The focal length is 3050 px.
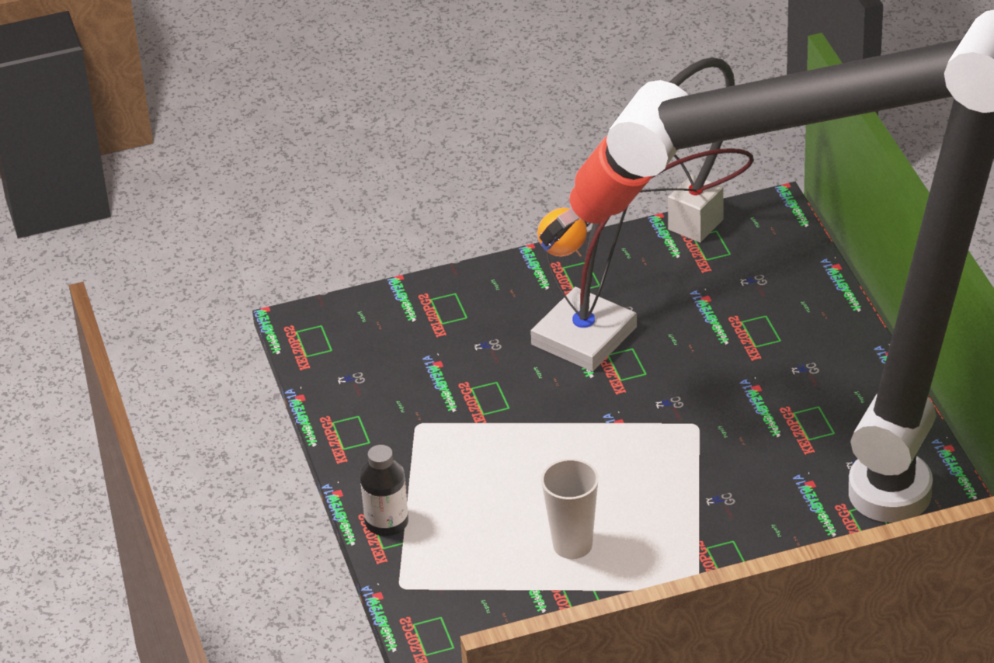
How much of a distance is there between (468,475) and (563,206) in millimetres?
1403

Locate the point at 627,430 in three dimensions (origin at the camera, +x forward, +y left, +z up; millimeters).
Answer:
(3918, -168, -127)

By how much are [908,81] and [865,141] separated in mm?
668

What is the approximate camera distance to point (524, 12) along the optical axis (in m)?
5.630

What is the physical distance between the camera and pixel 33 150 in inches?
200.76

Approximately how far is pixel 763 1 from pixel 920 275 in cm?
217.6

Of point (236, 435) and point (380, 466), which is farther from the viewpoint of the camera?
point (236, 435)

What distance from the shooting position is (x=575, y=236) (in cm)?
376.4

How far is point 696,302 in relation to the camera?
4097mm

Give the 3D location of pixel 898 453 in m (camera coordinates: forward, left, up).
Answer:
(3.694, -0.487, -0.148)

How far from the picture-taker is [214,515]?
4690 millimetres

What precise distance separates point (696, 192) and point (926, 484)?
0.604m

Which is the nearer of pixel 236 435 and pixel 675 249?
pixel 675 249

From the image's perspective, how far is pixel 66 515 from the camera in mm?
4704

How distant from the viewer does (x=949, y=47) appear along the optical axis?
10.878 feet

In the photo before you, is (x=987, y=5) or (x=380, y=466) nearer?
(x=380, y=466)

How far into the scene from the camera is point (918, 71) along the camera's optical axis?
10.924 feet
